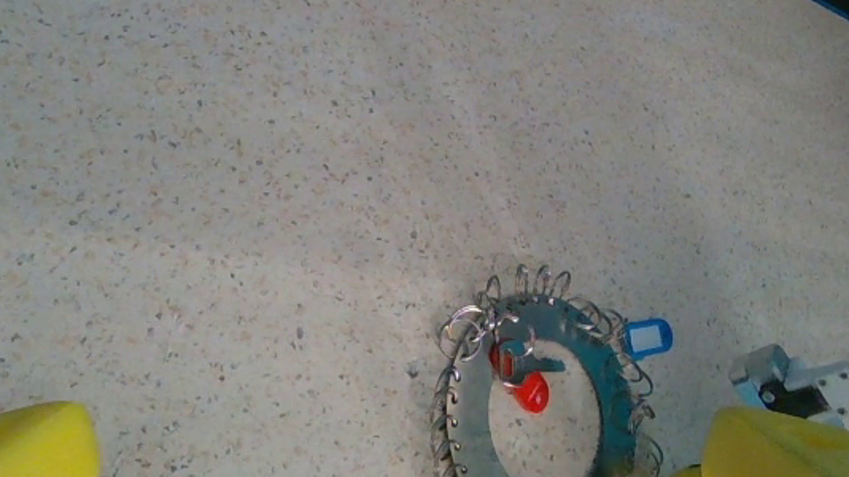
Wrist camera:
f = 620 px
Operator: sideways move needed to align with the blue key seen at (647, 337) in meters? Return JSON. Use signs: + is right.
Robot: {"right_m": 0.163}
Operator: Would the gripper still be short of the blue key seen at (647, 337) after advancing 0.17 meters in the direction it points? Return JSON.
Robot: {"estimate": true}
